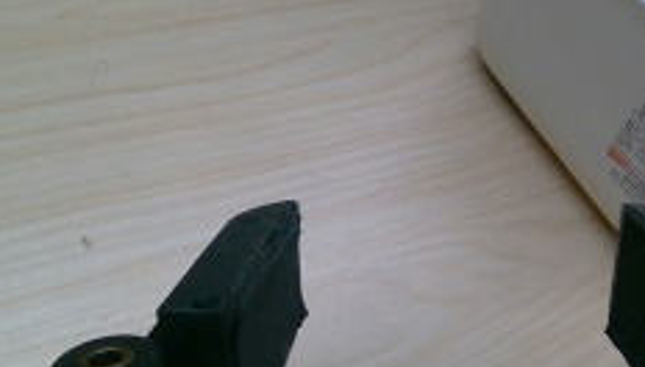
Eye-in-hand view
Prompt: From this vantage point, how far off is the spot at column 624, row 73? Tell me briefly.
Response: About 19 cm.

Prompt: Which object, the spot at column 599, row 12 or the spot at column 440, row 143, has more distance to the camera? Tell me briefly.
Response: The spot at column 440, row 143 is the more distant one.

Prompt: How much distance separates the camera from the spot at column 493, row 223? Tell me briefly.
Response: About 23 cm.

Prompt: Say whether the spot at column 385, row 201 is located less than 30 cm from the camera that shot this. Reply YES or NO.
Response: YES

Prompt: What's the range from the camera to the spot at column 635, row 159? Tell me briefly.
Response: Roughly 20 cm from the viewpoint.

Prompt: How far away from the viewer does the spot at column 15, row 198 sit? Tell me briefly.
Response: Roughly 22 cm.

Prompt: what is distance between the spot at column 15, row 198 and the spot at column 599, row 12
Tell me briefly.
Response: ~21 cm

